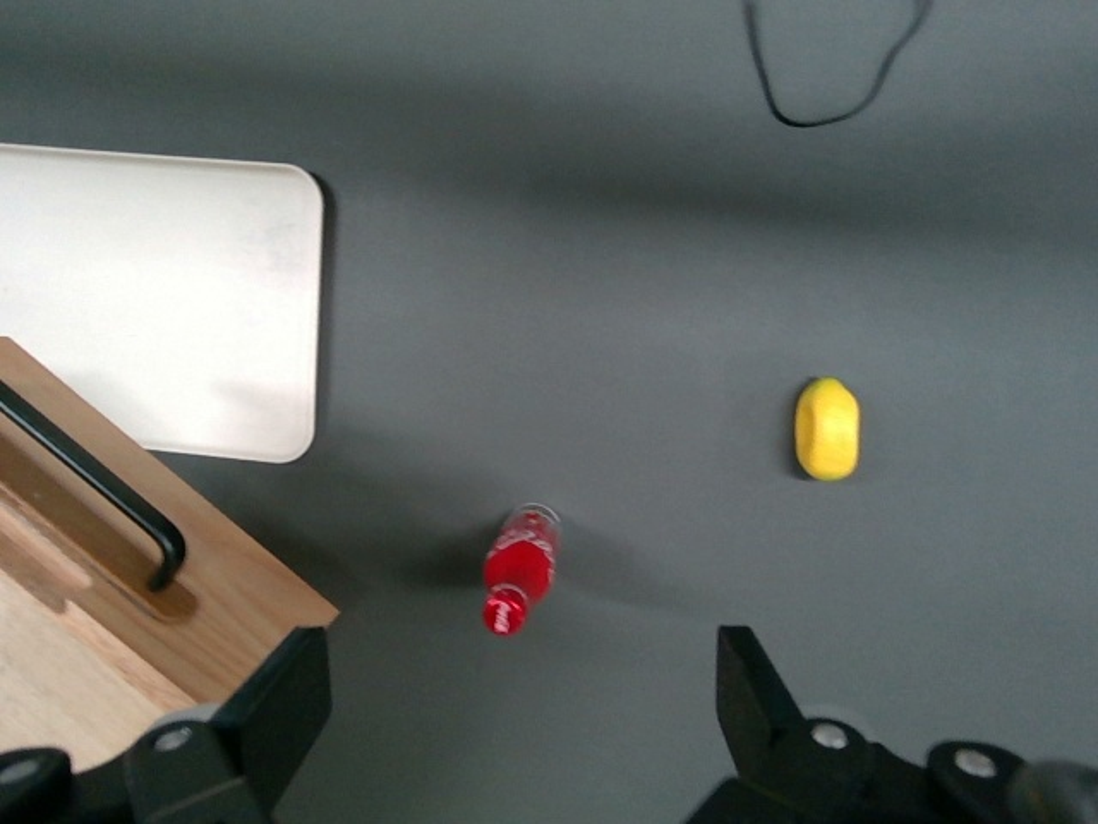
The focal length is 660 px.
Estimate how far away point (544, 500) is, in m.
0.610
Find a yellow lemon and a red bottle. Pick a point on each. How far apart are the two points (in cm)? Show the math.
Yellow lemon: pixel (829, 419), depth ~ 53.7 cm
Red bottle: pixel (520, 565), depth ~ 47.9 cm
Gap in the image plane ~ 26.9 cm
Depth gap = 53.7 - 47.9 = 5.8 cm
Total distance = sqrt(gap in the image plane**2 + depth gap**2) = sqrt(26.9**2 + 5.8**2) = 27.5 cm
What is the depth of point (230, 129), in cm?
58.7
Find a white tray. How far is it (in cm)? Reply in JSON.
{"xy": [162, 275], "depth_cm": 60.7}
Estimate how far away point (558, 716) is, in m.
0.636
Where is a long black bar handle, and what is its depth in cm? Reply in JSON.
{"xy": [24, 416], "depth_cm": 34.4}
